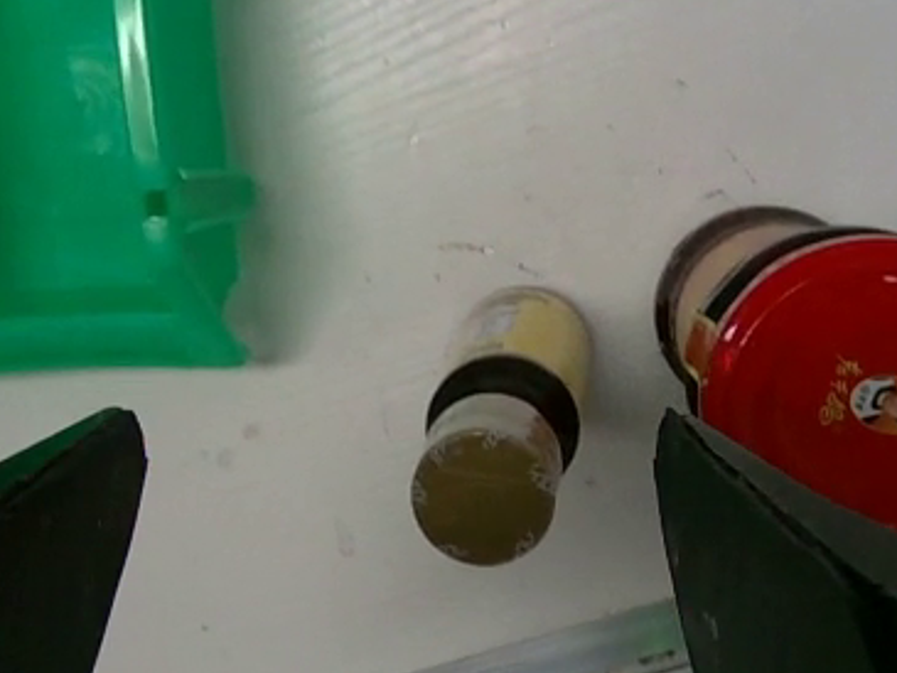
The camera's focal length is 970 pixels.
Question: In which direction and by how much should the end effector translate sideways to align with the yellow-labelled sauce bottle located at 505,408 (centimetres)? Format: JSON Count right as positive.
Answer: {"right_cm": 2.0}

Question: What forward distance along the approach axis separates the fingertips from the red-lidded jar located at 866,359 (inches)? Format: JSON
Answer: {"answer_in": 1.2}

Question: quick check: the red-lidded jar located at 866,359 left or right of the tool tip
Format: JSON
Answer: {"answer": "right"}

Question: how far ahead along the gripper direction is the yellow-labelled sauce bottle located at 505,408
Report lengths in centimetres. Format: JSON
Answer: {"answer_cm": 3.1}

